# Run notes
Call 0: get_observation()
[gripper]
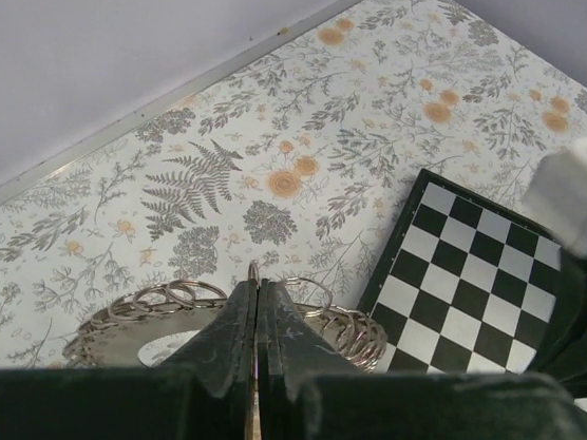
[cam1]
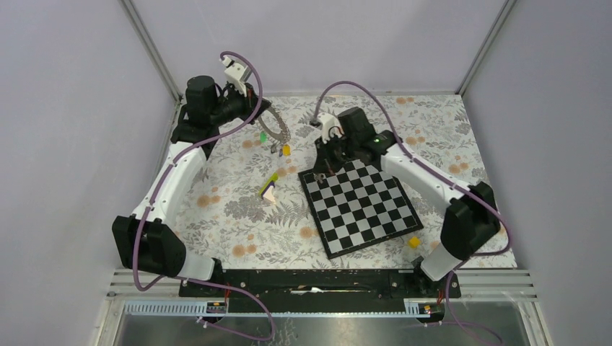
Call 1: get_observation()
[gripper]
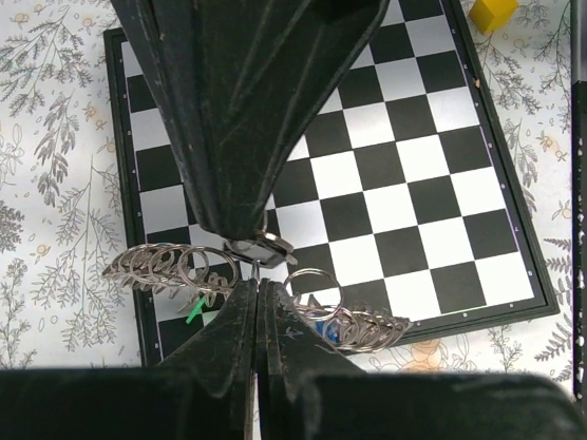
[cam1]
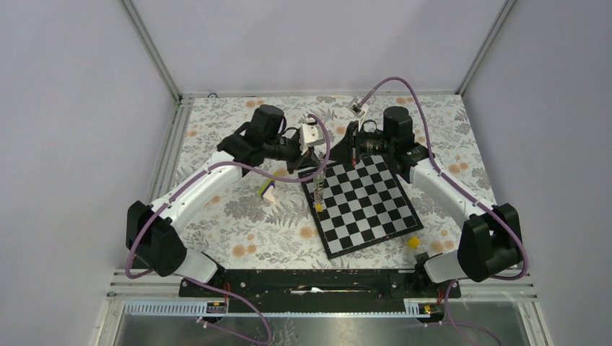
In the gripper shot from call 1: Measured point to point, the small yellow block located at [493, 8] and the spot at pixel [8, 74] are 0.445 m apart.
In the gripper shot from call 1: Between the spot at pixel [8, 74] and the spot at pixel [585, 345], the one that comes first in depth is the spot at pixel [585, 345].
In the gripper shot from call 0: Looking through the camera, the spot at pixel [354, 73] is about 0.677 m away.
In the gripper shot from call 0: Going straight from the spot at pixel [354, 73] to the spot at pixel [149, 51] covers 0.294 m.
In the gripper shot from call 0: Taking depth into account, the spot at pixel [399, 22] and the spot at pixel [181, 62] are 0.375 m apart.
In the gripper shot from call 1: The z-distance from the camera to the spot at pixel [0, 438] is 0.029 m.
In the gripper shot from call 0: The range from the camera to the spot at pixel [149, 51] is 0.544 m.
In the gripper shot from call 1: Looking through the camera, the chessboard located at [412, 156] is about 0.374 m away.
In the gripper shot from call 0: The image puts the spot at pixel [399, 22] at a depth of 0.755 m.
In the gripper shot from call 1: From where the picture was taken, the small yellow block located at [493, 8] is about 0.403 m away.
